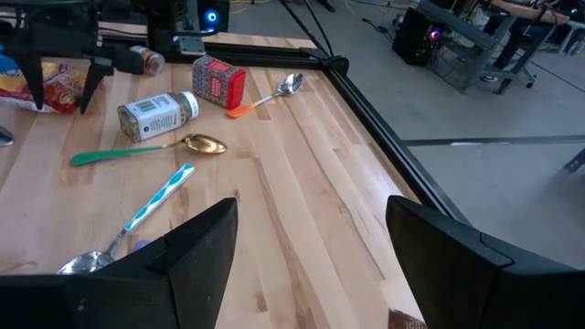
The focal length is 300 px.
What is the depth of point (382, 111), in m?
2.46
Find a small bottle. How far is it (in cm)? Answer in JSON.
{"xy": [153, 115], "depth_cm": 42.0}
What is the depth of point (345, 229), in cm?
39.5
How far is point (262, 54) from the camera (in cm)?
70.4
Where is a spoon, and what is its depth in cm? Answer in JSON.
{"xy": [291, 83], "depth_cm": 60.1}
